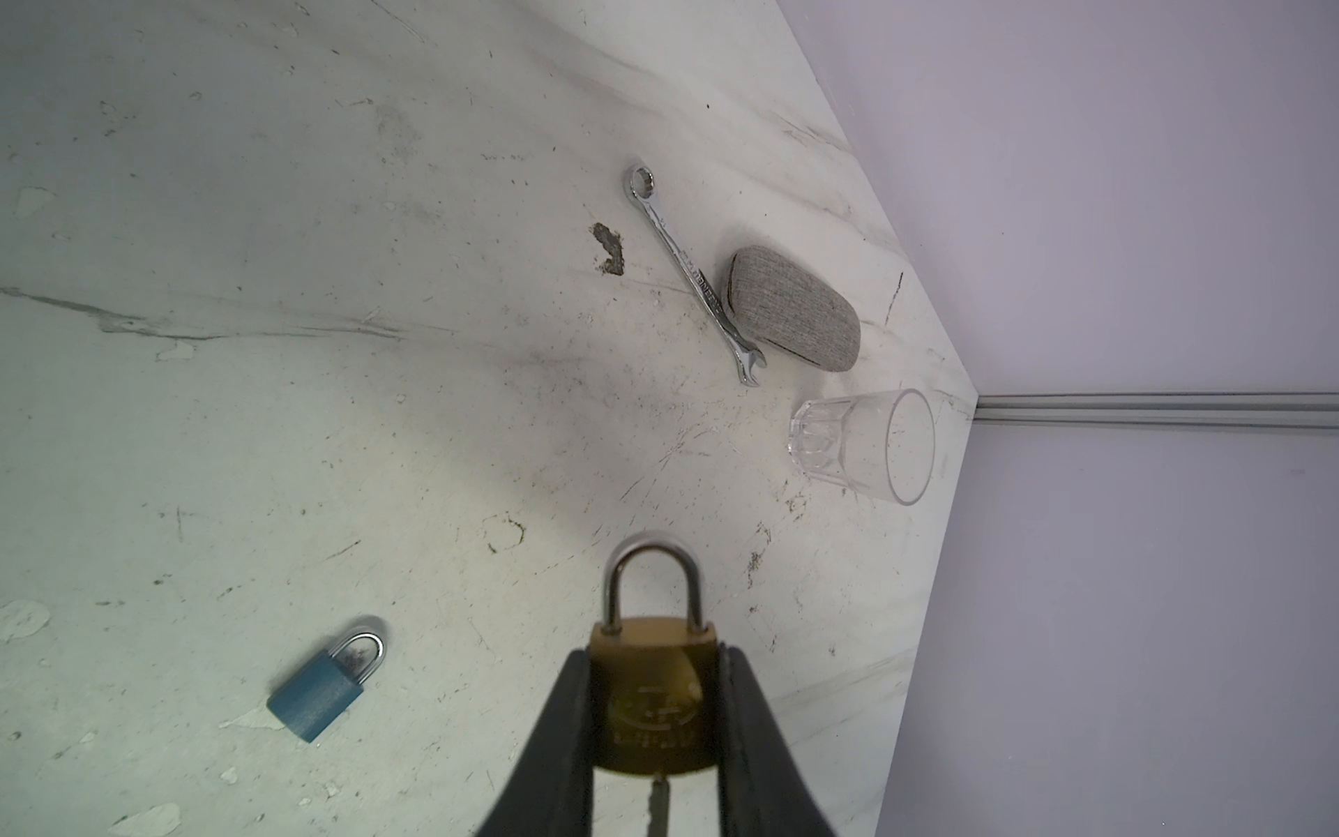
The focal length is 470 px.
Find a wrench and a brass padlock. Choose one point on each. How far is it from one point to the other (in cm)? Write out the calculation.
Wrench: pixel (639, 184), depth ≈ 30.3 cm
Brass padlock: pixel (653, 655), depth ≈ 7.8 cm
Difference across the image ≈ 17.5 cm
Depth difference = 30.3 − 7.8 = 22.5 cm
Distance = √(difference across the image² + depth difference²) = √(17.5² + 22.5²) = 28.5 cm
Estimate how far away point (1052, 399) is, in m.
0.648
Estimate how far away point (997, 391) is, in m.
0.691
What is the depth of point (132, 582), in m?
0.171
